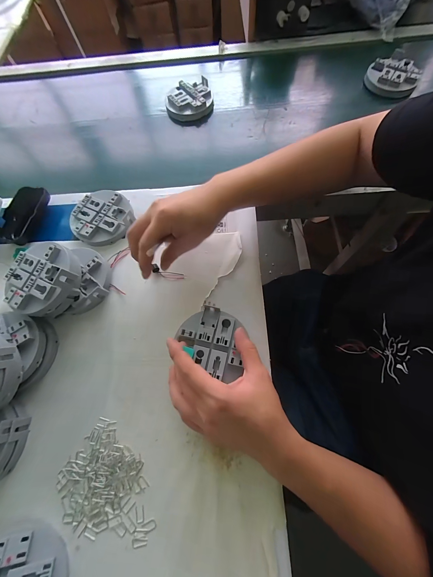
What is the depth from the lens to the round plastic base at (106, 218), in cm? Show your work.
Opposite edges: (69, 218), (135, 218)
Physical size across the line of sight ≈ 11.3 cm
Apparent size = 135 − 69 = 66 px
Focal length ≈ 230 px
Depth = focal length × physical size / apparent size = 230 × 11.3 / 66 = 39.4 cm
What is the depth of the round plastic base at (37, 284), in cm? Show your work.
Opposite edges: (4, 279), (80, 279)
Physical size across the line of sight ≈ 10.6 cm
Apparent size = 80 − 4 = 76 px
Depth = focal length × physical size / apparent size = 230 × 10.6 / 76 = 32.1 cm
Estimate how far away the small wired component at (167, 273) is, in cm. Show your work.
Opposite edges: (152, 265), (184, 278)
Physical size across the line of sight ≈ 5.4 cm
Apparent size = √((184 − 152)² + (278 − 265)²) = 35 px
Depth = focal length × physical size / apparent size = 230 × 5.4 / 35 = 35.5 cm
